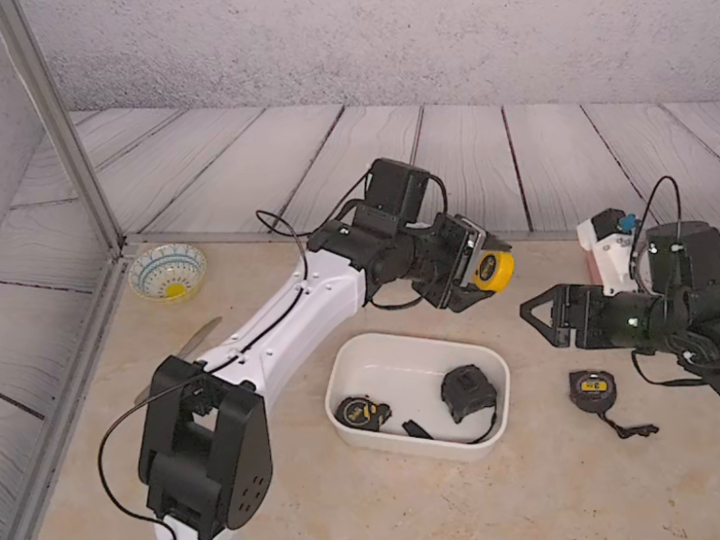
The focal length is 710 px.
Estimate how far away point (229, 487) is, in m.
0.544
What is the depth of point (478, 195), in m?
1.218
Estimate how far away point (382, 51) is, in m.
1.020
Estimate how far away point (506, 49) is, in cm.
101.8
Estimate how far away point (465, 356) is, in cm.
100.2
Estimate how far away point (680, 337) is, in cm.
62.9
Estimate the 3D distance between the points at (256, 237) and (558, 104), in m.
0.568
